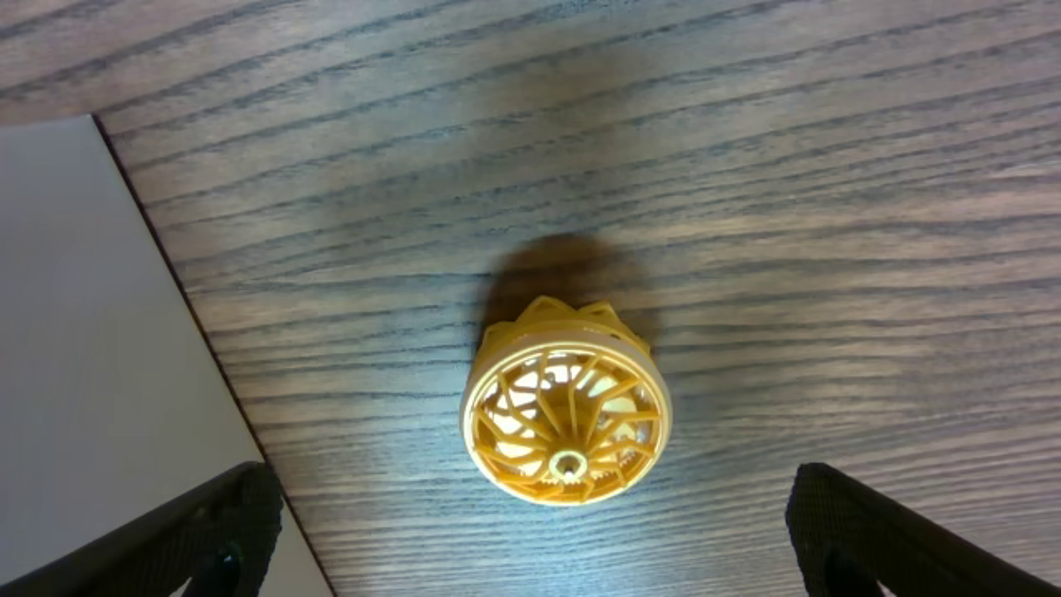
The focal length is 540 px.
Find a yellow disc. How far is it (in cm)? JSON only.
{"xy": [566, 408], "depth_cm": 12.4}
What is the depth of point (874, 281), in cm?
14.0
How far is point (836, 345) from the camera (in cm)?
14.8
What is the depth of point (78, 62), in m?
0.120
